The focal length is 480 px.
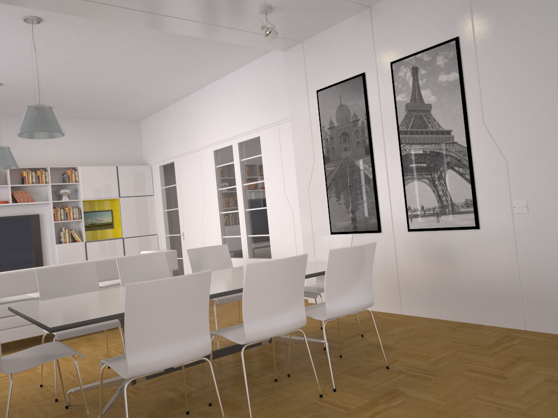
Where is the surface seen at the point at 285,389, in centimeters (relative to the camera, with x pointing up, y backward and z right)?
(-129, -327, 5)

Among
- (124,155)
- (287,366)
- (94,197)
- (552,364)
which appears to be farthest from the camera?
(124,155)

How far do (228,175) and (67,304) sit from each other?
495 cm

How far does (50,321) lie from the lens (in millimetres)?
2650

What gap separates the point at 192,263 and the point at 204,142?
4.11 meters

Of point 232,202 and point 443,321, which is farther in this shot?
point 232,202

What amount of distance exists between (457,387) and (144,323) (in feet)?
6.49

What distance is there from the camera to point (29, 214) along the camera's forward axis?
9014mm

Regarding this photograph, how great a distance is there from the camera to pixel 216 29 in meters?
5.44

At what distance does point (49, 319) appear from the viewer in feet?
8.98

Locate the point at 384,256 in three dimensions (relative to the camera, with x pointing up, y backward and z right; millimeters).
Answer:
(-624, -5265, 1155)

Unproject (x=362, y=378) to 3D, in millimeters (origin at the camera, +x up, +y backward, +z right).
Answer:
(-1245, -3344, 579)

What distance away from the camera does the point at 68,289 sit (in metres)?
4.03

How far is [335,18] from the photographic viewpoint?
5.44 metres

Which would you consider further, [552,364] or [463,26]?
[463,26]

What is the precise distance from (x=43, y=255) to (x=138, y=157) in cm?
278

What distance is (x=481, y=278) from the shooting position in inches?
173

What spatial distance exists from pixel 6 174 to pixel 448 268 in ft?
25.7

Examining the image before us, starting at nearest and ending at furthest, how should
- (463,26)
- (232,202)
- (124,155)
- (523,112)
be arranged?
(523,112)
(463,26)
(232,202)
(124,155)

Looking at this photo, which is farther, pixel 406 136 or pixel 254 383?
pixel 406 136

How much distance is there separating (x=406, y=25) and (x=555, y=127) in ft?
5.98

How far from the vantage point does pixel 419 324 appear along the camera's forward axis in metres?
4.66

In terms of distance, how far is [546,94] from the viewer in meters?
3.88
